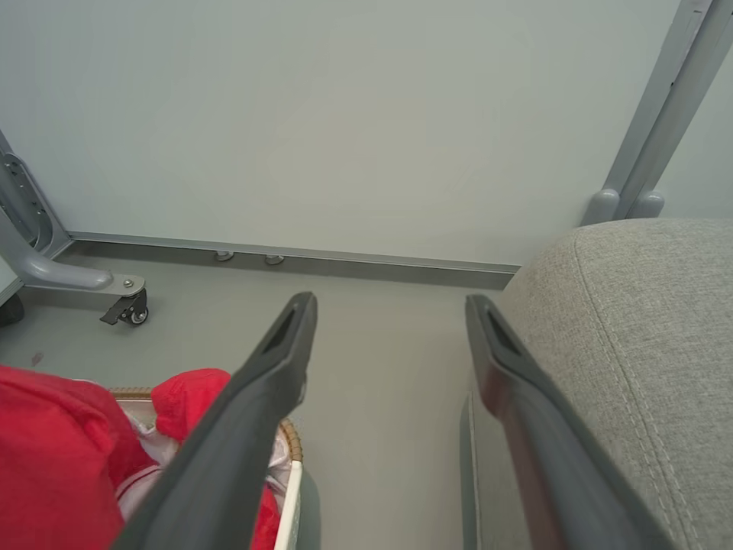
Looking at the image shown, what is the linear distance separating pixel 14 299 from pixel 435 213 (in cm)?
74.7

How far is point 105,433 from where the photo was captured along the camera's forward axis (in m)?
0.248

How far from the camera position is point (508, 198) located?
56.4 centimetres

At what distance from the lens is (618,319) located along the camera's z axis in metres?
0.225

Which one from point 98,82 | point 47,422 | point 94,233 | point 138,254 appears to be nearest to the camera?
point 47,422

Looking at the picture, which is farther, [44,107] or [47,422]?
[44,107]

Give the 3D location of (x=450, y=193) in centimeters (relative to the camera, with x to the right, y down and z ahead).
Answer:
(13.0, -12.5, 57.1)

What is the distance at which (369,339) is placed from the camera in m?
0.624

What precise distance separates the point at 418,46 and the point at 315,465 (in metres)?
0.536

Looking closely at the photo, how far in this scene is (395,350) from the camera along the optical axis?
60.6 cm

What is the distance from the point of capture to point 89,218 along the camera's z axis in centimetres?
69.4

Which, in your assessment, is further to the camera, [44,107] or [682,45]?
[44,107]

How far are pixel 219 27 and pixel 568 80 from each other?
0.438 m

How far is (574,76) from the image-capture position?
0.445m

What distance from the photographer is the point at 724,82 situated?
423 millimetres

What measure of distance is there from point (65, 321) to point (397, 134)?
2.153ft

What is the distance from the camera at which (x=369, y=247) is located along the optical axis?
2.167 feet

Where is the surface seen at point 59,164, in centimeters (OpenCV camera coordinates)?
(-51.4, -18.5, 62.0)

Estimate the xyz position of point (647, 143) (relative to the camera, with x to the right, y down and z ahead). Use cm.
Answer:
(38.2, -17.8, 48.7)

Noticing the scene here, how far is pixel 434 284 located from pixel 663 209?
38.3 cm

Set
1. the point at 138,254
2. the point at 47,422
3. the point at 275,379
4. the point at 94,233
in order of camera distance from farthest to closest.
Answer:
the point at 138,254 → the point at 94,233 → the point at 47,422 → the point at 275,379

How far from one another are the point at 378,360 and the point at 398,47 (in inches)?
17.24

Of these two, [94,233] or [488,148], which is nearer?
[488,148]
